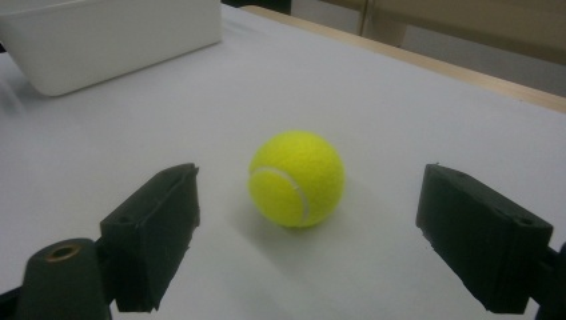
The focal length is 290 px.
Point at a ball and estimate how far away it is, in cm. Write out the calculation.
Pixel: (298, 178)
Opposite edges: (248, 179), (345, 179)
Size in pixels = 345 - 248 = 97 px
Actual size ≈ 6.3 cm
Depth = focal length * actual size / size in pixels = 290 * 6.3 / 97 = 18.8 cm
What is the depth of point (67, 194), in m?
0.236
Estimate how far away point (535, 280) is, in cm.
6.4
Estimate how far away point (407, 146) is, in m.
0.283
